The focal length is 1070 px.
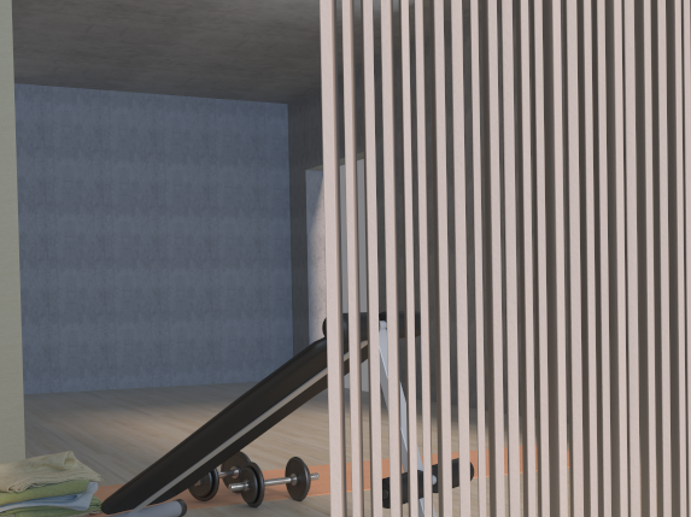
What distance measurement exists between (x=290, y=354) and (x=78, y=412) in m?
3.16

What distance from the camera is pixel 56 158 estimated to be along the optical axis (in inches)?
395

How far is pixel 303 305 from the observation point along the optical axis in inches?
416

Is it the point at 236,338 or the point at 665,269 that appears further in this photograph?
the point at 236,338

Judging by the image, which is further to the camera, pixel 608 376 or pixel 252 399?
pixel 252 399

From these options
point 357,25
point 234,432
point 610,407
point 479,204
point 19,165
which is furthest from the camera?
point 19,165

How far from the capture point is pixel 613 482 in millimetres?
1726

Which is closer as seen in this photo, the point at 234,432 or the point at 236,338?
the point at 234,432

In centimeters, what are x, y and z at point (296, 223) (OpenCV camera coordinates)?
(-48, -34, 1073)

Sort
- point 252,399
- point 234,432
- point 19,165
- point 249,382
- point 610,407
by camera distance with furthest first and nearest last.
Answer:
point 249,382 > point 19,165 > point 234,432 > point 252,399 > point 610,407

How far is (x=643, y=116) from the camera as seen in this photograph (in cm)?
175

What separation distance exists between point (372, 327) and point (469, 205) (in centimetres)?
611

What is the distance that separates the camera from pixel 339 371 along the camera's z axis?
59.4 inches

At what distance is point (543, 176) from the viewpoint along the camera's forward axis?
1.65 metres

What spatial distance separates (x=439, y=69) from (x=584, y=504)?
743 millimetres

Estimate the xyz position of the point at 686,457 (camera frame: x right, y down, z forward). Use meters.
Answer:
(0.58, 0.34, 1.76)

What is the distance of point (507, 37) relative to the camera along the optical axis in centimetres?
164

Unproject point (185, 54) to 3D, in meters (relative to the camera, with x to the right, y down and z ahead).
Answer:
(-1.26, -1.61, 8.80)

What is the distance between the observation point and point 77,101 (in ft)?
33.2

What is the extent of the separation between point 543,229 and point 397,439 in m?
0.40

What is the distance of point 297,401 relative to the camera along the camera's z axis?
344 centimetres

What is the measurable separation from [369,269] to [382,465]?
3.59 metres

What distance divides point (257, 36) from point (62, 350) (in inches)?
142
